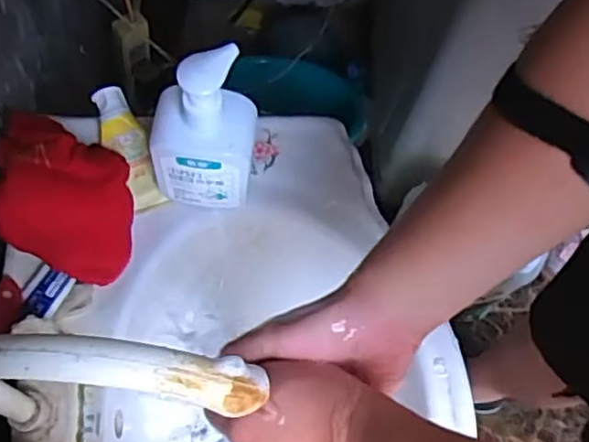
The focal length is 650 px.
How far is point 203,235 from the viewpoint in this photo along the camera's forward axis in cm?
62.4

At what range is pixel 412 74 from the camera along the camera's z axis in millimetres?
1128

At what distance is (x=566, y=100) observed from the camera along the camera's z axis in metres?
0.332

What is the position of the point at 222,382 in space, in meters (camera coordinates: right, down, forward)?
(-0.036, 0.081, 0.321)

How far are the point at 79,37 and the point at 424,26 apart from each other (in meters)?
0.523

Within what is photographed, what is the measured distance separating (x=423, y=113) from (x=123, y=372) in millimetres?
943

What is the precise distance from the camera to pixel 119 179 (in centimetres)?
57.6

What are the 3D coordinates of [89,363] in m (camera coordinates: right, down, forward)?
(-0.095, 0.066, 0.293)

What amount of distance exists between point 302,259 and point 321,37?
0.894 metres

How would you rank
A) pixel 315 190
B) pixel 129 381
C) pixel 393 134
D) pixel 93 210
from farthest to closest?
pixel 393 134 → pixel 315 190 → pixel 93 210 → pixel 129 381

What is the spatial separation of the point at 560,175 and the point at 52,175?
38.3 centimetres

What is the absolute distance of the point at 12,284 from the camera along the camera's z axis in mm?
548

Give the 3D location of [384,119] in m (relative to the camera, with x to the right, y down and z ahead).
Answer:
(0.173, -0.196, 1.281)

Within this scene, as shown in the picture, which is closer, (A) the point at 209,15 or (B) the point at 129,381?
(B) the point at 129,381

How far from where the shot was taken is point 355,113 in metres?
1.550

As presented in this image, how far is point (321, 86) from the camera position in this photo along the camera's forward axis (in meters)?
1.493

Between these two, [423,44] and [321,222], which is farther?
[423,44]

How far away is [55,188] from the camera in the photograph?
529 millimetres

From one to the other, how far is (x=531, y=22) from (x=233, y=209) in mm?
562

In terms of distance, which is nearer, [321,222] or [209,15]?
[321,222]

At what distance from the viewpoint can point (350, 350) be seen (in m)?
0.435

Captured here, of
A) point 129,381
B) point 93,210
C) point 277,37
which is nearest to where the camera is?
point 129,381

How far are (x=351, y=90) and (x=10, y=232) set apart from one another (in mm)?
1116
